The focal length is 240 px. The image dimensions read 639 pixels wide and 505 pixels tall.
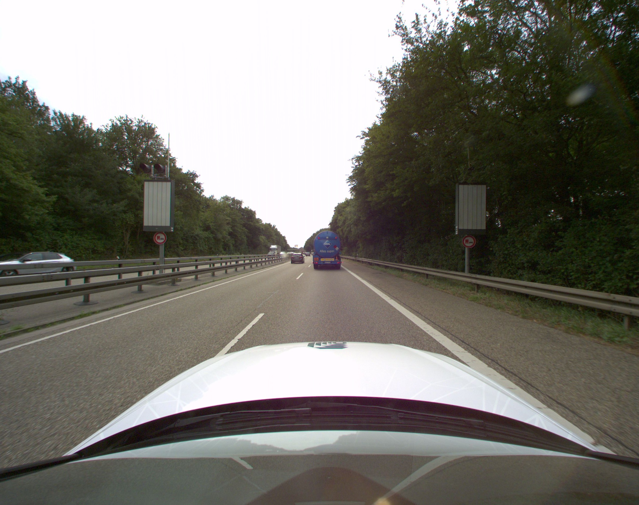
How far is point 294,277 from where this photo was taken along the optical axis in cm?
1478

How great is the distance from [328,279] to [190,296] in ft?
23.5

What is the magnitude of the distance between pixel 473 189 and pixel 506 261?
3447mm

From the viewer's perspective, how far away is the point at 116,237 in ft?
91.0

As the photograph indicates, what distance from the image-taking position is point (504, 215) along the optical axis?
10498 mm

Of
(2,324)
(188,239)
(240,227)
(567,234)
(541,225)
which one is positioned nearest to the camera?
(2,324)

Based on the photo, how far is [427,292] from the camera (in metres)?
8.94

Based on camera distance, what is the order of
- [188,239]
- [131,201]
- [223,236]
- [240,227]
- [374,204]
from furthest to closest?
1. [240,227]
2. [223,236]
3. [188,239]
4. [131,201]
5. [374,204]

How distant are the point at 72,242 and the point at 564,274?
34.9 m

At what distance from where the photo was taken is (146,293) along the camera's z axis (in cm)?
885

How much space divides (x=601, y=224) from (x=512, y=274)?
355 cm

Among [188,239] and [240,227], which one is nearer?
[188,239]

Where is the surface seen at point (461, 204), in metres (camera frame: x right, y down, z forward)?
(6.28, -2.09, 10.94)

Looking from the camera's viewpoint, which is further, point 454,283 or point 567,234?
point 454,283

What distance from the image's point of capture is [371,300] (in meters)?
7.45

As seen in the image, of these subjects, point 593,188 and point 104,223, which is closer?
point 593,188

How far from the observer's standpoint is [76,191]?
22.8 meters

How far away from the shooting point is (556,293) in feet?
17.4

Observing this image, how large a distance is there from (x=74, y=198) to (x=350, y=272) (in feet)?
94.0

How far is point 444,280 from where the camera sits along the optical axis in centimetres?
1134

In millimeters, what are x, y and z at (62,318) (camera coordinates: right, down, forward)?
(-6182, 1579, 5651)

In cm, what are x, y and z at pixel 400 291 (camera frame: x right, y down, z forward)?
(290, 151, 910)

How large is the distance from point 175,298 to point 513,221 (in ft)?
44.1
